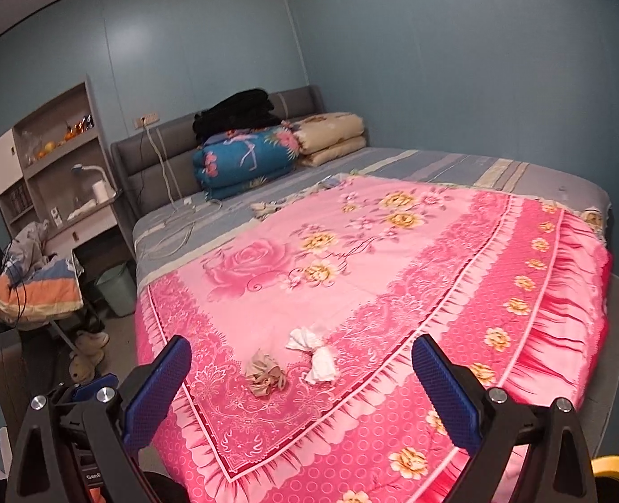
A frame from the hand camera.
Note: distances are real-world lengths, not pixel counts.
I'd like to know the distance between the spot at [97, 368] and the spot at [384, 118].
That's roughly 2.5 m.
Which is nearer to us in this shot, the spot at [308, 248] or the spot at [393, 102]?
The spot at [308, 248] is nearer the lens.
What's the camera's distance to the spot at [306, 152]?
About 1.8 m from the camera.
Pick the farther one: the spot at [254, 146] or the spot at [384, 118].
The spot at [384, 118] is more distant.
